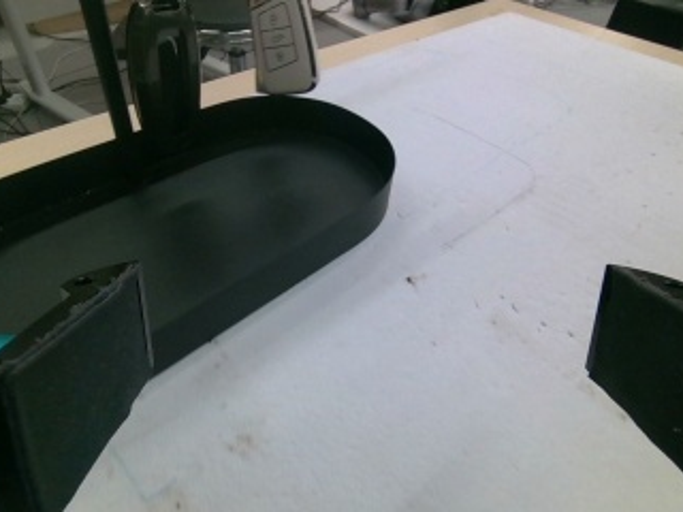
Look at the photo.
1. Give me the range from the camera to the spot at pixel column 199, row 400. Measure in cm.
20.9 centimeters
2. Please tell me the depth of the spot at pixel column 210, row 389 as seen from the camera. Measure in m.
0.212 meters
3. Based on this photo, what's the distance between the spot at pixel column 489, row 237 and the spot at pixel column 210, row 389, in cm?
19.5 centimeters
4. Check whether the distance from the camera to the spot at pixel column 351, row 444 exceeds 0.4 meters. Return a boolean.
False
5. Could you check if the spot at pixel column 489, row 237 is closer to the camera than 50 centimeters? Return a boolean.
True
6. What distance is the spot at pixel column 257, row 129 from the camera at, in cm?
36.1 centimeters
